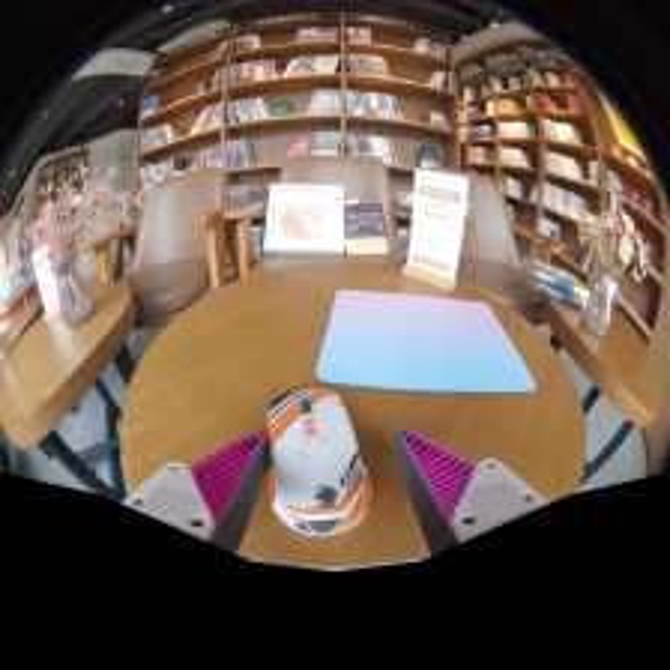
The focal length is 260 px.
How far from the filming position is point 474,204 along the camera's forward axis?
37.68 inches

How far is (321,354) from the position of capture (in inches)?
11.42

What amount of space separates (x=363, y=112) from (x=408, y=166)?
0.626 meters

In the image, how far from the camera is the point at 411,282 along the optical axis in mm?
466

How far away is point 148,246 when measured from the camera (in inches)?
35.42

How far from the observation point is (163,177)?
4.794 ft

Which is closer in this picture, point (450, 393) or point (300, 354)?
point (450, 393)

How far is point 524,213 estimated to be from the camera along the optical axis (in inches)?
81.36

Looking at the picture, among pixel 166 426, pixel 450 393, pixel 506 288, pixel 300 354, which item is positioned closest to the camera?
pixel 166 426

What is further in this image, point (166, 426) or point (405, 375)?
point (405, 375)

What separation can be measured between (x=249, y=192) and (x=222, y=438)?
1.886 meters

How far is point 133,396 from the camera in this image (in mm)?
219

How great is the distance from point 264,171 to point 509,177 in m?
2.539

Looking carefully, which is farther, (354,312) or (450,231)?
(450,231)

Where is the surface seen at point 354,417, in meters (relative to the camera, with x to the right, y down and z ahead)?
(0.017, 0.073, 0.223)

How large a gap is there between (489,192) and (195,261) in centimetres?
133.5

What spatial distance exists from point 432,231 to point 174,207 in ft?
3.460

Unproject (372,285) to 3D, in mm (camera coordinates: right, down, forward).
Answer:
(65, -85, 449)

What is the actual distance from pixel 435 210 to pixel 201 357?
43.7 centimetres

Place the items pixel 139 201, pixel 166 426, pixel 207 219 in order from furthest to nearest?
pixel 139 201, pixel 207 219, pixel 166 426

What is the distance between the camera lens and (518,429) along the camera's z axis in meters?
0.198

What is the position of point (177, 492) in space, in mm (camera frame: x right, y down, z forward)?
(-61, 62, 73)

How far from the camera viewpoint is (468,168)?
111.62 inches
